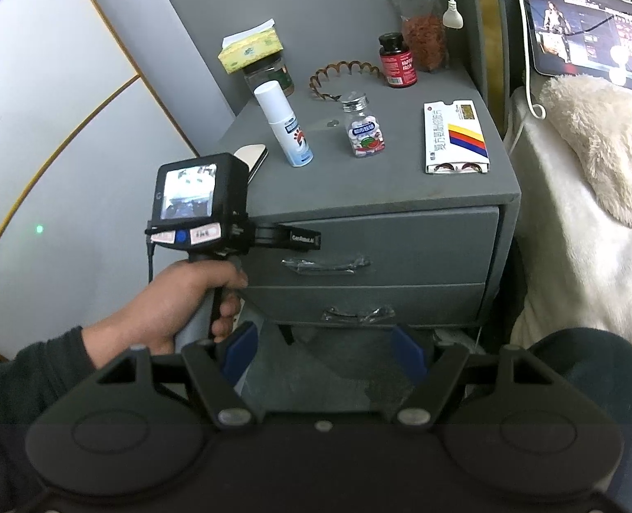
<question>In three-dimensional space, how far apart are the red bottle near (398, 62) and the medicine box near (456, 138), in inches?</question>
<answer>Roughly 8.7 inches</answer>
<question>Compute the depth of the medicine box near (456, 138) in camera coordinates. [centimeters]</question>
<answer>Roughly 34.0 centimeters</answer>
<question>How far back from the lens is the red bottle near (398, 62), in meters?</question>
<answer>Roughly 0.445 meters</answer>
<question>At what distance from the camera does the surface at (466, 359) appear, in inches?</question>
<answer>Roughly 3.0 inches</answer>
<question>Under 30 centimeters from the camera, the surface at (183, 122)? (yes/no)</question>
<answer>No</answer>
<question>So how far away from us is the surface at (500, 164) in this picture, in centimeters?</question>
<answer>Roughly 30.4 centimeters</answer>
